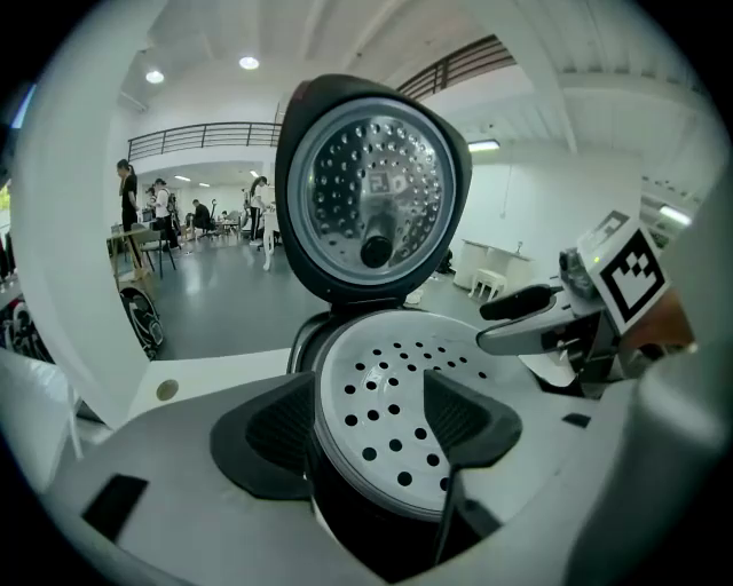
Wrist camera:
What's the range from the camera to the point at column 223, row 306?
Around 1.33 meters.

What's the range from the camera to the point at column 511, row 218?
Around 2.10 meters.

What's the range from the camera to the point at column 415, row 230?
Around 0.24 meters.

